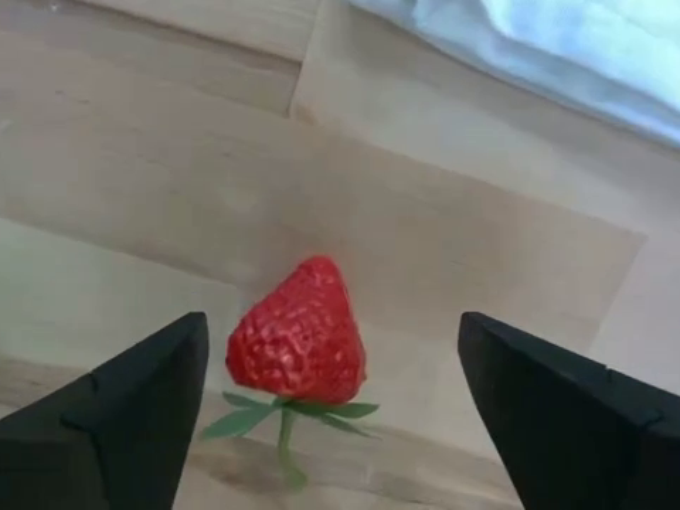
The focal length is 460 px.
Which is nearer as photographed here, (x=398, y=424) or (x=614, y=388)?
(x=614, y=388)

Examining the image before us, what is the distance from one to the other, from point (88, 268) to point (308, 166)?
0.205 ft

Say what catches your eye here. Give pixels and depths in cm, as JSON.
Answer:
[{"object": "small red strawberry", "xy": [296, 333], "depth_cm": 9.6}]

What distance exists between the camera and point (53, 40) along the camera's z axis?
10.0 cm

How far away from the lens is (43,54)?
0.101 metres

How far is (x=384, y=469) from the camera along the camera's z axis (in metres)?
0.138

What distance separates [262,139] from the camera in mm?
110

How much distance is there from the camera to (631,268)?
5.00 inches

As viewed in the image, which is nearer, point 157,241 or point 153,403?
point 153,403

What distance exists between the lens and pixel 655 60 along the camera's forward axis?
0.341 ft

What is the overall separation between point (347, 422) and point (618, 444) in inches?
3.00

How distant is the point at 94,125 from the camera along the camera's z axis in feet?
0.347

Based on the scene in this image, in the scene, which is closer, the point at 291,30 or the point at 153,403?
the point at 153,403

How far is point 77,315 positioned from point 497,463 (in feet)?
0.418

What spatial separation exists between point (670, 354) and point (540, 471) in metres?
0.074

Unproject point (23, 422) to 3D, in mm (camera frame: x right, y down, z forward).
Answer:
(-39, 21, 54)

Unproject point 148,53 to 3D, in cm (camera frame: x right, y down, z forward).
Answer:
(-4.4, -4.7, 10.3)

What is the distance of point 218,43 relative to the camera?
104 millimetres
